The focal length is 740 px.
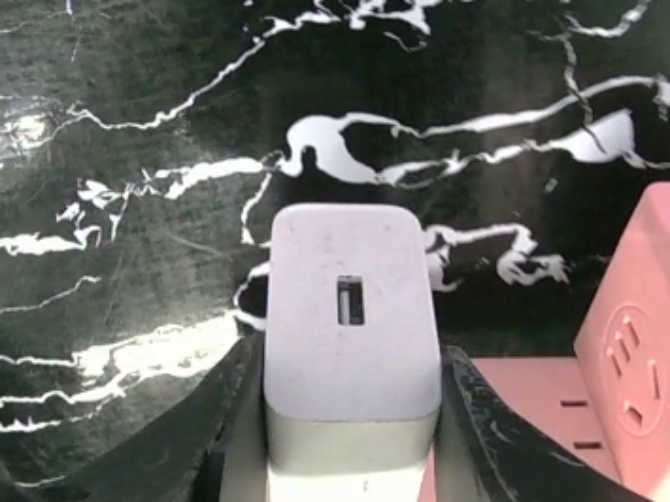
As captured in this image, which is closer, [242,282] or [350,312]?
[350,312]

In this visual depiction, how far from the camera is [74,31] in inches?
6.69

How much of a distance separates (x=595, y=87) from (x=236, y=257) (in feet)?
0.349

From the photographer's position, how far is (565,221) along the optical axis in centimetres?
21.1

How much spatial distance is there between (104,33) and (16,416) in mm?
124

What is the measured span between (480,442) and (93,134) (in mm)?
129

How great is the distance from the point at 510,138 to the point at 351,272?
7.3 cm

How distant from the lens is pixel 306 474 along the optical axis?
0.139m

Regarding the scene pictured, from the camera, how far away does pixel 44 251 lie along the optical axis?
0.654ft

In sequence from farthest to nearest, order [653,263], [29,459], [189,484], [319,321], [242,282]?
[29,459] → [242,282] → [653,263] → [319,321] → [189,484]

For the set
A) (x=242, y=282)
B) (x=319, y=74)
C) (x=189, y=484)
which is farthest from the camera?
(x=242, y=282)

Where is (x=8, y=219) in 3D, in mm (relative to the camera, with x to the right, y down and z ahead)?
(-84, -8, 193)

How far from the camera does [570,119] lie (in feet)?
0.635

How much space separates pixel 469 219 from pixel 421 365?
8.1 cm

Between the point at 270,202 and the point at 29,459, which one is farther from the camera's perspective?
the point at 29,459

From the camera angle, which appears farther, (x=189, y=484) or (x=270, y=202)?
(x=270, y=202)

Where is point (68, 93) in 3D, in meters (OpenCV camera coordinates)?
(-0.063, -0.037, 0.177)

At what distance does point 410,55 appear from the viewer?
0.180 meters

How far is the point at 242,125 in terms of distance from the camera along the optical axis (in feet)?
0.610

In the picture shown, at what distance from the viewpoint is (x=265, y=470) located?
127 millimetres

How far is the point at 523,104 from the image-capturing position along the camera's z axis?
0.190 m

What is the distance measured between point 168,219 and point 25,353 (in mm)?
62

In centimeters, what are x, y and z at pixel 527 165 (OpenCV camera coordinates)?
(5.3, -2.3, 20.0)
